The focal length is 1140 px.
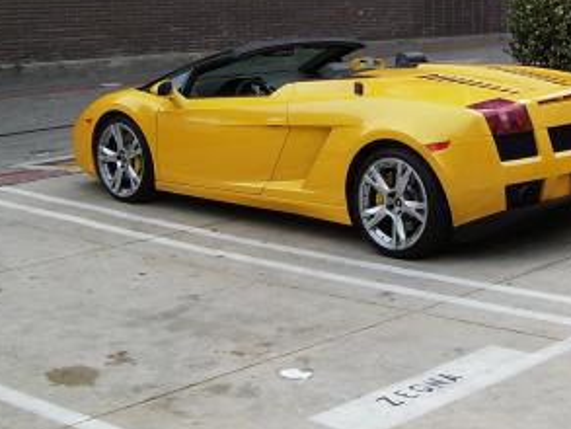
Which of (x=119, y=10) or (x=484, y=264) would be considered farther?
(x=119, y=10)

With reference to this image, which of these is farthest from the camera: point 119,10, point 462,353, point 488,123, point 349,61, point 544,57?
point 119,10

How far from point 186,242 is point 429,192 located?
5.95 feet

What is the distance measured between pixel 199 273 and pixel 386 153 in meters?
1.32

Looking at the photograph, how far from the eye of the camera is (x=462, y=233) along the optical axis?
21.7ft

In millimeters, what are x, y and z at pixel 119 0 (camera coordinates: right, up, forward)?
(-2760, 3567, 19114)

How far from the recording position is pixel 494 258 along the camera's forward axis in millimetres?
6892

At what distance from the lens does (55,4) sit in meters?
18.3

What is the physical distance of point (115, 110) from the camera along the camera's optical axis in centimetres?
875

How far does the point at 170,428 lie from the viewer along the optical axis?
454 cm

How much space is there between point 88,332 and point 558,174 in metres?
2.85

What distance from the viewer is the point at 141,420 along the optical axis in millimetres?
4641

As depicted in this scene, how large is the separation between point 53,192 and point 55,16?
9591mm

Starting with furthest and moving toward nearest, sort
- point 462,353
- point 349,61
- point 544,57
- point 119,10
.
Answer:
point 119,10 → point 544,57 → point 349,61 → point 462,353

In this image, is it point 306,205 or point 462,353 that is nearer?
point 462,353

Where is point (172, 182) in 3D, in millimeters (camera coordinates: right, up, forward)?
(-816, 238, 8383)

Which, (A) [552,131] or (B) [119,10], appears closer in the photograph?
(A) [552,131]

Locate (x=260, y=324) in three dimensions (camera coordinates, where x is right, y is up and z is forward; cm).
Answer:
(-12, -55, 580)

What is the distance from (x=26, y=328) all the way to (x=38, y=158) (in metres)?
5.70

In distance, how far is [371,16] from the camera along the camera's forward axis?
23.1 m

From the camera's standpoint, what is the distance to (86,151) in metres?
9.15

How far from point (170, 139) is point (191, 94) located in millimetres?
359

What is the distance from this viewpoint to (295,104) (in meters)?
7.40
